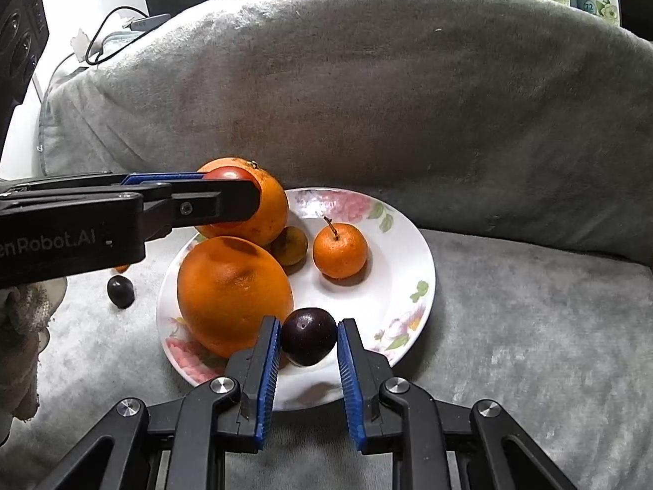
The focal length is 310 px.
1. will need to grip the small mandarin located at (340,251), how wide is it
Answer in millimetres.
39 mm
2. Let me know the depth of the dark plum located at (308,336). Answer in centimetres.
11.2 cm
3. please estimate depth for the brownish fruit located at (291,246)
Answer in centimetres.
21.9 cm
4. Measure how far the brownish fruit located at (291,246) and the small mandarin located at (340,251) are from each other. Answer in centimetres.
4.0 cm
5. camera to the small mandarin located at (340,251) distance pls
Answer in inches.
7.8 in
